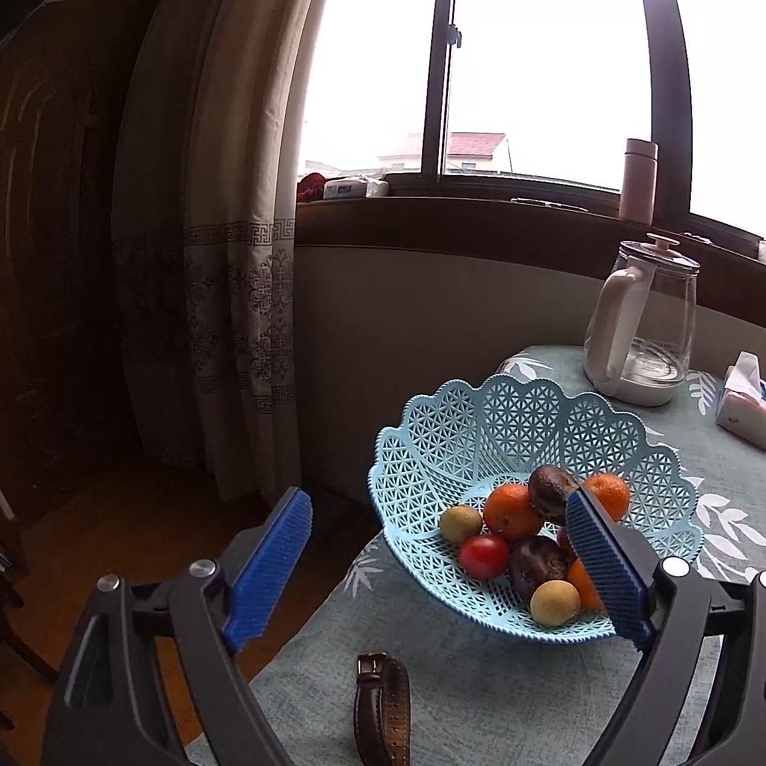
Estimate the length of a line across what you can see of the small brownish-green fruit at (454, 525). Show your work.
True size ≈ 2.6 cm
Endpoints: (440, 533), (479, 513)
Size in the image = √((479 − 440)² + (533 − 513)²) = 44 px
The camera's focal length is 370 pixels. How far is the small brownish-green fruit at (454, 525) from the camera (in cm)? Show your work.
Distance = focal length × true size / size in the image = 370 × 2.6 / 44 = 21.9 cm
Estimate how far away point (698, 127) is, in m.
0.484
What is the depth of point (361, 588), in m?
0.191
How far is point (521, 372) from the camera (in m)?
0.452
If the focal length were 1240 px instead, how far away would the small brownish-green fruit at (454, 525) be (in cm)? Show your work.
Distance = focal length × true size / size in the image = 1240 × 2.6 / 44 = 73.3 cm
